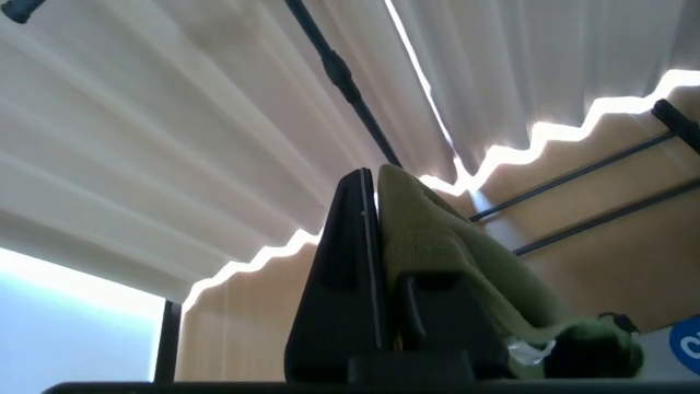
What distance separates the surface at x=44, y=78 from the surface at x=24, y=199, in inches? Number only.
18.9

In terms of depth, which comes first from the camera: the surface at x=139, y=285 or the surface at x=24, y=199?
surface at x=24, y=199

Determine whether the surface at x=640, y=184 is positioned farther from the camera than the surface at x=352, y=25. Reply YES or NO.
YES

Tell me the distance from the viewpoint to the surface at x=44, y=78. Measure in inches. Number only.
30.3

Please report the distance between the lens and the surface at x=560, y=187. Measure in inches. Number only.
44.2

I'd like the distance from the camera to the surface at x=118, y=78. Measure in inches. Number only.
31.3

